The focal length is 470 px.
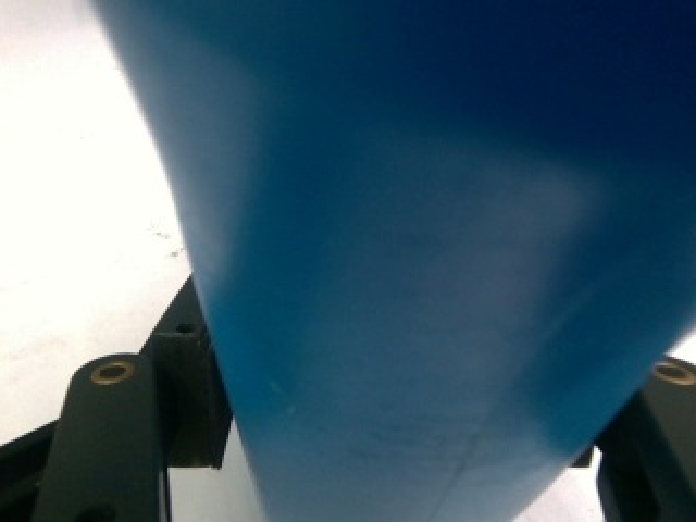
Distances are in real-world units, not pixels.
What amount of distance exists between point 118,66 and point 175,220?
0.481ft

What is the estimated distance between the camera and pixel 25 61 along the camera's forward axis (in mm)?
286

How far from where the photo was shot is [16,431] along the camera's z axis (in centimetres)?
14.8

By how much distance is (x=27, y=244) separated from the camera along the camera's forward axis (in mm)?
196

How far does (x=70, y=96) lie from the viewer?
0.266 meters

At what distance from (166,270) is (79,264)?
0.038 m

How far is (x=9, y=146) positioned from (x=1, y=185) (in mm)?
31

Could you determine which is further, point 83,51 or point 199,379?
point 83,51

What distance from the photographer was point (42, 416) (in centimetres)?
15.2

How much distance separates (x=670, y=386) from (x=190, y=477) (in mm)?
131

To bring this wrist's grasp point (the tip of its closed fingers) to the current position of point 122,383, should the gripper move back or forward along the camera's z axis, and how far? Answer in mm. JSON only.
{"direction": "back", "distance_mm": 45}

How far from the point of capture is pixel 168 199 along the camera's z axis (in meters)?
0.219

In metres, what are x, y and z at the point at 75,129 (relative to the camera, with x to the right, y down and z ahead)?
(-0.149, -0.072, 0.247)

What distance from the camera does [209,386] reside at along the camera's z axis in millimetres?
77

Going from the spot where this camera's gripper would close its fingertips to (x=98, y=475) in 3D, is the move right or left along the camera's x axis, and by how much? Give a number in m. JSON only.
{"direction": "left", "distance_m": 0.029}

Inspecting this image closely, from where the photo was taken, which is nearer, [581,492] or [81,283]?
[581,492]

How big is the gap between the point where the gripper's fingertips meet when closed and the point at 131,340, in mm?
104

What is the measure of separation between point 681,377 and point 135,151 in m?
0.242

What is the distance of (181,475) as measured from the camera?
14.5 cm

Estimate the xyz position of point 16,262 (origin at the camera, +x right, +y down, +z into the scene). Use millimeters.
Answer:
(-141, 0, 190)

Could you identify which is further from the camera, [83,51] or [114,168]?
[83,51]

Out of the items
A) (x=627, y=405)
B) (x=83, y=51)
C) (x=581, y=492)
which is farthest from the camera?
(x=83, y=51)

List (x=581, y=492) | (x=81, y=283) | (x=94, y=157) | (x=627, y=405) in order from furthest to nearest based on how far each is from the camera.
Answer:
1. (x=94, y=157)
2. (x=81, y=283)
3. (x=581, y=492)
4. (x=627, y=405)

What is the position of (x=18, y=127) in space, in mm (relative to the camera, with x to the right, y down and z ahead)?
(-181, -74, 246)

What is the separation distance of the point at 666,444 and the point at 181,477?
0.132 m

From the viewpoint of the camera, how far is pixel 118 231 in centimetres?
20.4

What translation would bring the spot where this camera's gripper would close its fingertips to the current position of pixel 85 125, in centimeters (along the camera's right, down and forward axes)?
(-14.6, -8.2, 13.8)
